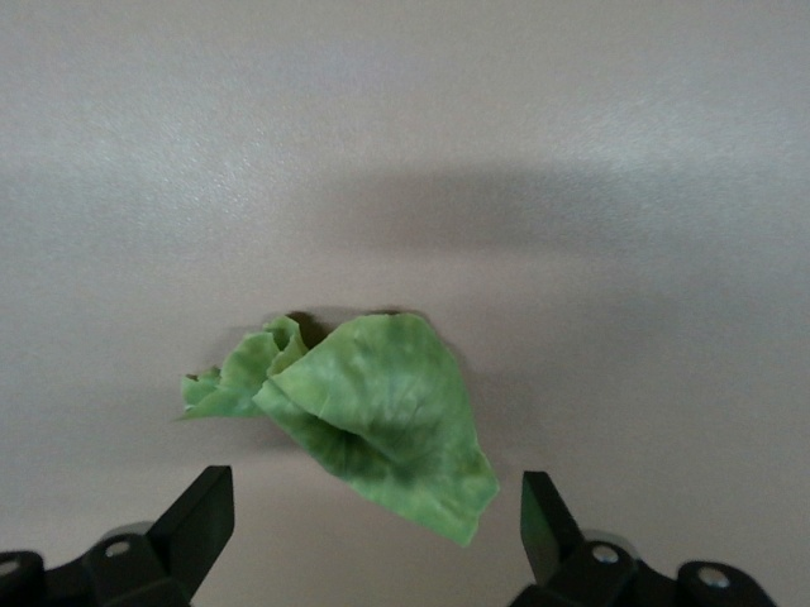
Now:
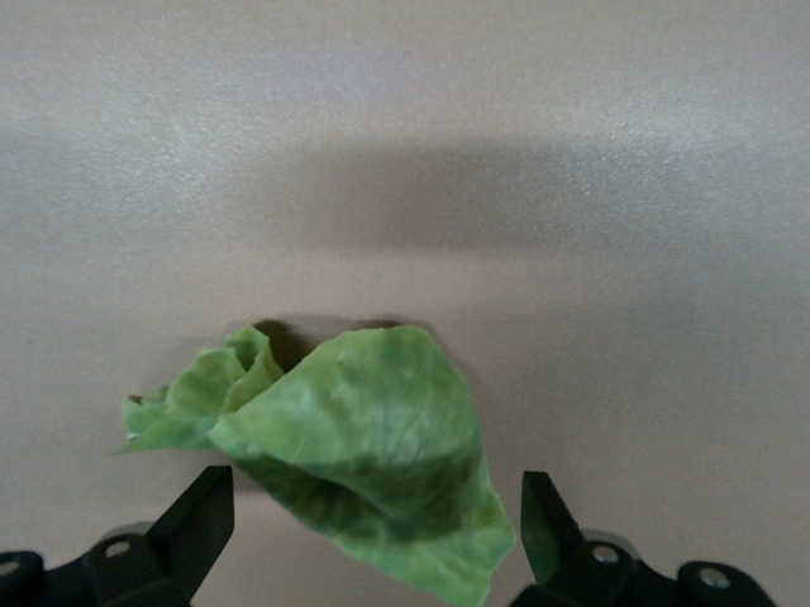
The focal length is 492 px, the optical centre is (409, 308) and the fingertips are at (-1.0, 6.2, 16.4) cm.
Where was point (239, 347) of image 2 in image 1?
[275, 332]
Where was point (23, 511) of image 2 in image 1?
[101, 471]
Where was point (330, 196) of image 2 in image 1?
[345, 213]
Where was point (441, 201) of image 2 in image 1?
[432, 215]
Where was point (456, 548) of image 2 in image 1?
[449, 490]
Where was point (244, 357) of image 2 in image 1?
[280, 340]
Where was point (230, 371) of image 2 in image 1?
[269, 350]
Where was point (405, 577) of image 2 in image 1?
[409, 513]
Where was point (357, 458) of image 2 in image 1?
[370, 412]
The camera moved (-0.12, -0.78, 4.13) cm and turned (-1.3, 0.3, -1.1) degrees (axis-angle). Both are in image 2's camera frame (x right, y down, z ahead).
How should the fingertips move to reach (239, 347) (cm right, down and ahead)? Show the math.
In image 1: (275, 332)
Lens distortion: small
With the camera's turn undone = (275, 332) rotated by (1.3, -0.3, 1.1) degrees = (272, 318)
Disparity in x = 272 − 239 = 33 px
Pixels from centre = 272 − 409 = -137 px
Depth = (focal length × move right − pixels from centre × move ahead) ÷ disparity = (492 × (-0.12) − (-137) × 4.13) ÷ 33 = (-59.04 − (-565.81)) ÷ 33 = 506.77 ÷ 33 = 15.4 cm
Right of the camera = (x − centre x) × depth ÷ focal length = (239 − 409) × 15.4 ÷ 492 = -5.3 cm
Down from the camera = (y − centre y) × depth ÷ focal length = (347 − 308) × 15.4 ÷ 492 = 1.2 cm
From the fingertips = (right, down, depth) − fingertips = (-5.3, 1.2, 15.4) − (-1.0, 6.2, 16.4) = (-4.3, -5.0, -1.0) cm
Between the fingers? no
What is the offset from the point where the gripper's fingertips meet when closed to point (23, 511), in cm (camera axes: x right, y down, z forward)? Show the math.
In image 1: (101, 471)
Lens distortion: small
With the camera's turn undone = (101, 471) rotated by (1.3, -0.3, 1.1) degrees = (97, 453)
Disparity in x = 97 − 23 = 74 px
Pixels from centre = 97 − 409 = -312 px
Depth = (focal length × move right − pixels from centre × move ahead) ÷ disparity = (492 × (-0.12) − (-312) × 4.13) ÷ 74 = (-59.04 − (-1288.56)) ÷ 74 = 1229.52 ÷ 74 = 16.6 cm
Right of the camera = (x − centre x) × depth ÷ focal length = (23 − 409) × 16.6 ÷ 492 = -13.0 cm
Down from the camera = (y − centre y) × depth ÷ focal length = (511 − 308) × 16.6 ÷ 492 = 6.8 cm
From the fingertips = (right, down, depth) − fingertips = (-13.0, 6.8, 16.6) − (-1.0, 6.2, 16.4) = (-12.0, 0.6, 0.2) cm
Between the fingers? no
